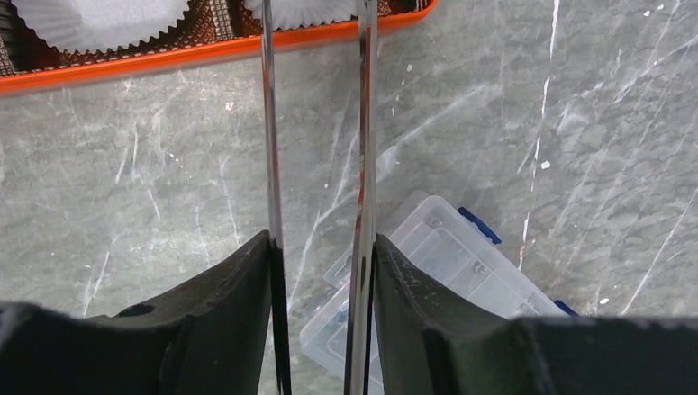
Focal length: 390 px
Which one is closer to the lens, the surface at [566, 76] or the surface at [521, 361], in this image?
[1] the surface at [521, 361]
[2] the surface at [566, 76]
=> 1
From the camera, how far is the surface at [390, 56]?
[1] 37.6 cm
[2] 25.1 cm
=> 2
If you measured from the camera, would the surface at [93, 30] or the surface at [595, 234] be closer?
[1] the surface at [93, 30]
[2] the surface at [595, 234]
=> 1
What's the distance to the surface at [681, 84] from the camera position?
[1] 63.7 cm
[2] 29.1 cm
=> 2
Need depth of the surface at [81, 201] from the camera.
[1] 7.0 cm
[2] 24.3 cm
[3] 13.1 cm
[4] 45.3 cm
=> 2
